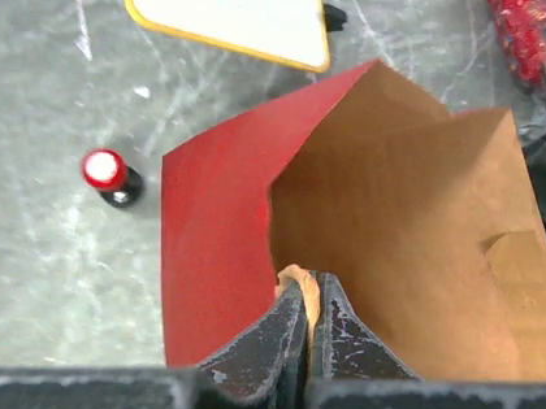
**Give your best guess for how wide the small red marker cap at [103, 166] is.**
~3.8 cm.

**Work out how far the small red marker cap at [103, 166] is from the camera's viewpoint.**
~43.2 cm.

